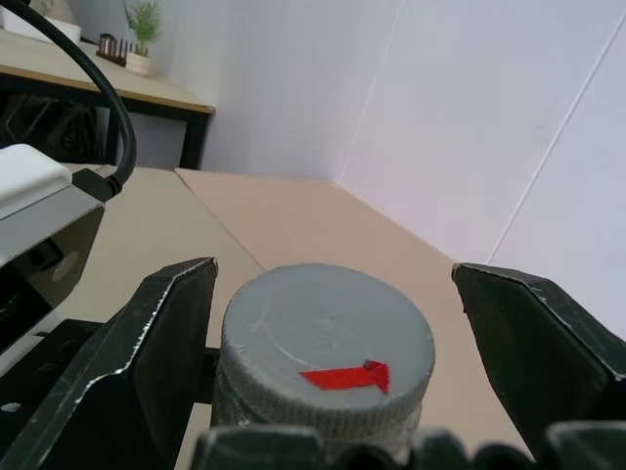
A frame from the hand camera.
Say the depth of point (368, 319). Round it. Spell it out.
eight centimetres

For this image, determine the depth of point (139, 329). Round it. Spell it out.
six centimetres

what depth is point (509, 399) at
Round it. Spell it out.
eight centimetres

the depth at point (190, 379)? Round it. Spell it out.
eight centimetres

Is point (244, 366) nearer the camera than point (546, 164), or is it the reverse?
point (244, 366)

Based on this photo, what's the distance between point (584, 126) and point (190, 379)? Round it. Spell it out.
seventy-nine centimetres

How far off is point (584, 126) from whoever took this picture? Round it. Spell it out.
sixty-five centimetres

